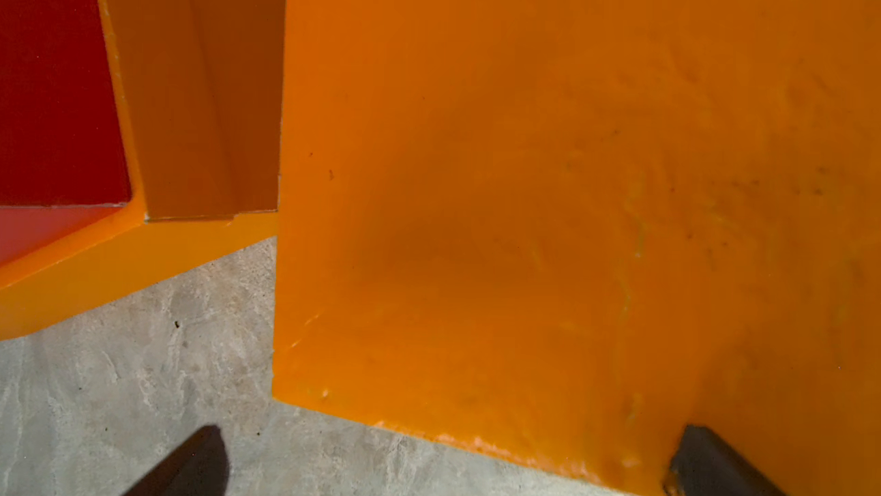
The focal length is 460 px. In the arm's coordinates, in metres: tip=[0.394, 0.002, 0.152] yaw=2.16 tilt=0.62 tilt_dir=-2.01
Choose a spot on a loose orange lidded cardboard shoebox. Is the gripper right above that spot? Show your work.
Loose orange lidded cardboard shoebox: pixel (689, 63)
Spot straight below the gripper: (492, 419)
Gap right in the picture ≈ 0.045 m
Gap up in the picture ≈ 0.078 m
Picture right, in the arm's axes = (cos(yaw), sin(yaw)) = (cos(2.16), sin(2.16)) = (-0.556, 0.831)
Picture up, in the arm's axes = (-sin(yaw), cos(yaw)) = (-0.831, -0.556)
Move = gap right × picture right + gap up × picture up = 0.045 × (-0.556, 0.831) + 0.078 × (-0.831, -0.556) = (-0.090, -0.006) m
Target = tip + move = (0.394, 0.002) + (-0.090, -0.006) = (0.304, -0.004) m
Distance to move = √((-0.090)² + (-0.006)²) = 0.090 m
Lined up (within 0.02 m)? 0.090 ≥ 0.02, so no
